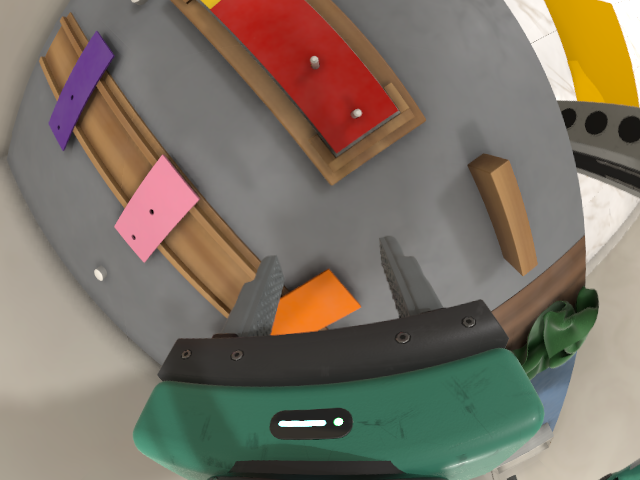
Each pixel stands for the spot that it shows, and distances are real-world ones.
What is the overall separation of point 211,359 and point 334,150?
15.1 centimetres

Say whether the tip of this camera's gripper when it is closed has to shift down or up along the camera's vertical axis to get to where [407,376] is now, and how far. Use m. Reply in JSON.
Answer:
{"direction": "down", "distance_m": 0.021}

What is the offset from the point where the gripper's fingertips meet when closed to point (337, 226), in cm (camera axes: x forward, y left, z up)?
(6.3, -0.9, 2.5)

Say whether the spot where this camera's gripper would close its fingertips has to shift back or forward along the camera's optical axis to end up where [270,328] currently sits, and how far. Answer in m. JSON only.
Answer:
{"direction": "back", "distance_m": 0.040}

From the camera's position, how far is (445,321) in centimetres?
6.7

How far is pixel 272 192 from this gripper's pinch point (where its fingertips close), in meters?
0.088

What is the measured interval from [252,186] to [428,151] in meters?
0.154

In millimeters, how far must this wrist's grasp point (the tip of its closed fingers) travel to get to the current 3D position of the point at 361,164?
80

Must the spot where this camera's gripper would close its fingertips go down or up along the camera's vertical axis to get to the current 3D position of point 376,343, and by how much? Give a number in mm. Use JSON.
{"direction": "down", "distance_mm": 16}

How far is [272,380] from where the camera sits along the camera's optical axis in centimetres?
6.1

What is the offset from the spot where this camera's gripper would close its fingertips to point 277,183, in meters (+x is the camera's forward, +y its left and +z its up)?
(0.048, 0.043, 0.061)

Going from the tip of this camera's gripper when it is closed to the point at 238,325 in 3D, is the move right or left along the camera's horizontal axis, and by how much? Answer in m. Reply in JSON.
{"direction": "left", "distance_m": 0.042}

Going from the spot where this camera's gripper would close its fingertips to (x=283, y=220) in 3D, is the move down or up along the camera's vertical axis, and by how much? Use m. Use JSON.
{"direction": "up", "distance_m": 0.030}

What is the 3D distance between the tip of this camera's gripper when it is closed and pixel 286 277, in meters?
0.099

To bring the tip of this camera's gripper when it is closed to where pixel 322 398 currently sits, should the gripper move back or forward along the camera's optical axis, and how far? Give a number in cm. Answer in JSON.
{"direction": "back", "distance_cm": 11.1}

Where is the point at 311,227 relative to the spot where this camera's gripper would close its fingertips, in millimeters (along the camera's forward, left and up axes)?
(64, 14, 24)

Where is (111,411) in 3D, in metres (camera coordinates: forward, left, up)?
(0.224, 0.304, -0.250)

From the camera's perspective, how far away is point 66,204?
225 millimetres

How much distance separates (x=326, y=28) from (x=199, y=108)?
0.407 ft

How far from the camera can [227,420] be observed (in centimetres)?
5.0
